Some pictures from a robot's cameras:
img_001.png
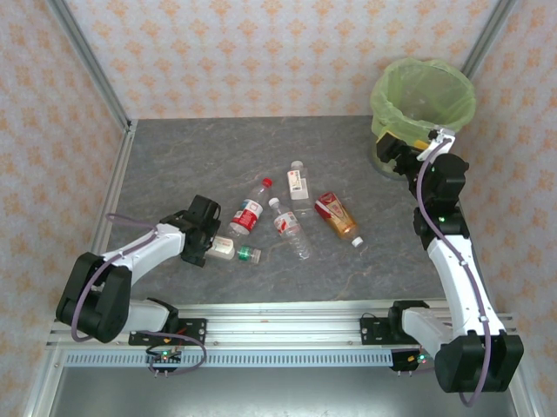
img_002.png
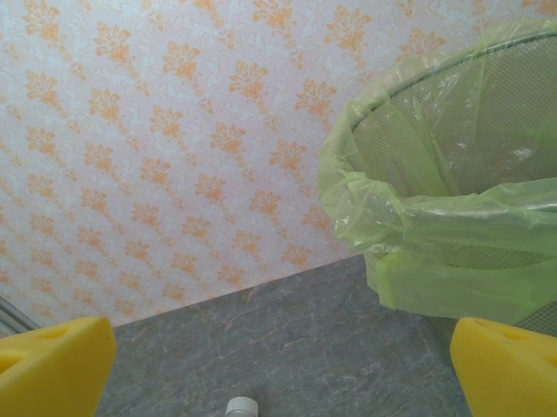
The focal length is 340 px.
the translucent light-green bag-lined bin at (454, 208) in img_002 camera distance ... 18cm.
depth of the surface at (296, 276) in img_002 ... 63cm.
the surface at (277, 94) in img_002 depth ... 47cm.
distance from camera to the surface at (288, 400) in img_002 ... 44cm.
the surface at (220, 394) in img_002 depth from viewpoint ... 50cm.
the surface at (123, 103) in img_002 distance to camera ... 50cm.
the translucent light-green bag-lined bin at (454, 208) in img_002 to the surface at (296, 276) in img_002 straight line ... 48cm.
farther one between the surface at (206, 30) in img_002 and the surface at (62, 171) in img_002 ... The surface at (62, 171) in img_002.
